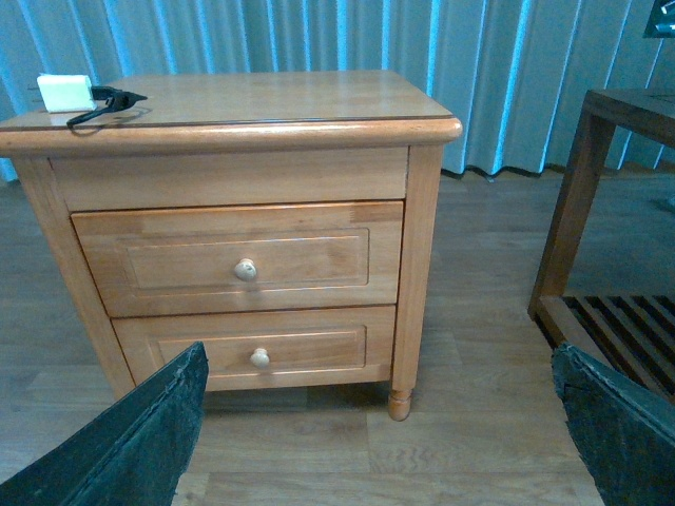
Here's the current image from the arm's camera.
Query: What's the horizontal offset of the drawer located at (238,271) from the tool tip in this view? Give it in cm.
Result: Left 12.5 cm
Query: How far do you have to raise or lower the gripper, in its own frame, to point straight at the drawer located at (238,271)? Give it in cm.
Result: Down 18.9 cm
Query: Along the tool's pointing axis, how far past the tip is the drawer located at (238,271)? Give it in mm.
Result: 339 mm
